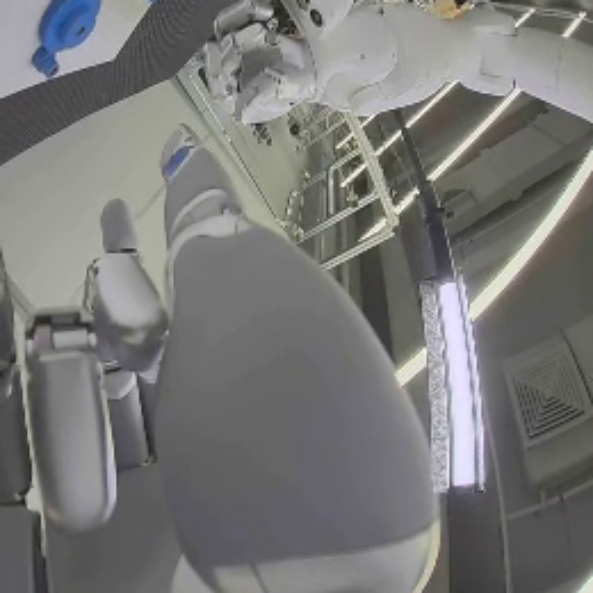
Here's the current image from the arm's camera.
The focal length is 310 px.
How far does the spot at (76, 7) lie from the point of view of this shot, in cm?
Estimated at 16.1 centimetres.

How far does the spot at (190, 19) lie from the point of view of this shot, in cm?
Estimated at 45.0 centimetres.

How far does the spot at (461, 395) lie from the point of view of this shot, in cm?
Estimated at 64.1 centimetres.

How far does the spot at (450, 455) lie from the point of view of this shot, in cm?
Estimated at 61.8 centimetres.

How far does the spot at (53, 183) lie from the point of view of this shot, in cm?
Estimated at 83.9 centimetres.

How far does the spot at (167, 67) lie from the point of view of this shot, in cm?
Estimated at 58.9 centimetres.

